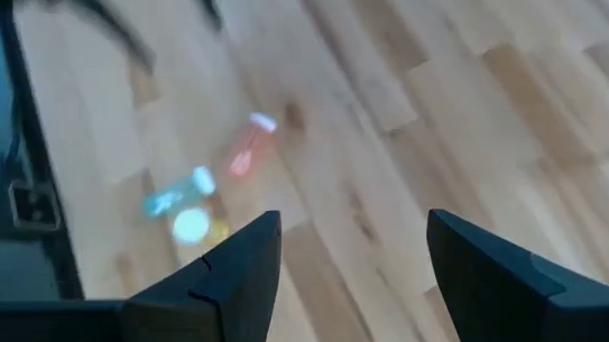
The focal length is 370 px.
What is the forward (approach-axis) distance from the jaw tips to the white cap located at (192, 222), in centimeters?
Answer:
Around 20.7 cm.
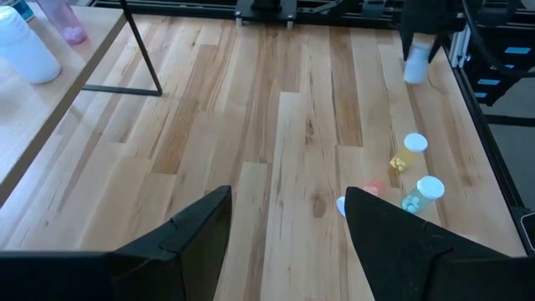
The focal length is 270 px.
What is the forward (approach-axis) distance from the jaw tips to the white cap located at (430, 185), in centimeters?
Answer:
Around 17.8 cm.
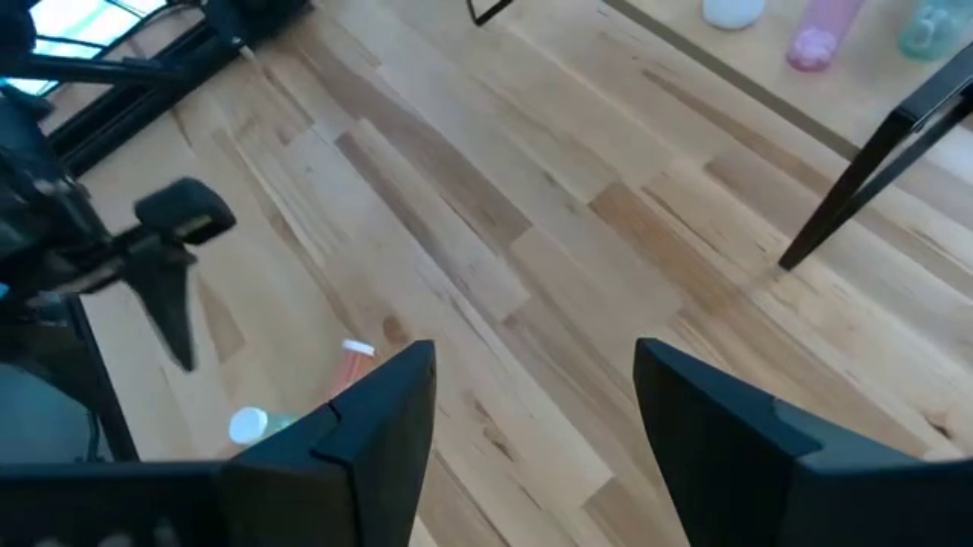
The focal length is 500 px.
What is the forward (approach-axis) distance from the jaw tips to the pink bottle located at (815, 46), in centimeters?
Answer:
Around 19.0 cm.
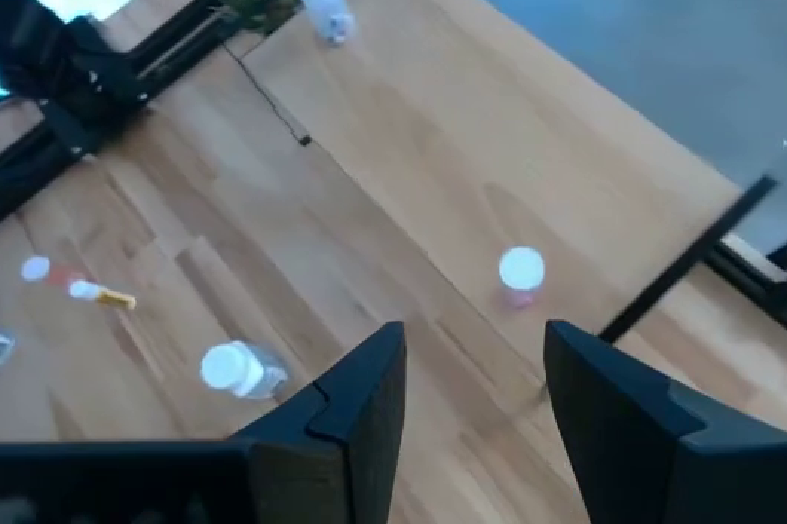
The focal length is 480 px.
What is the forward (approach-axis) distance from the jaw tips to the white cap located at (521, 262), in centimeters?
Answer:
Around 17.3 cm.
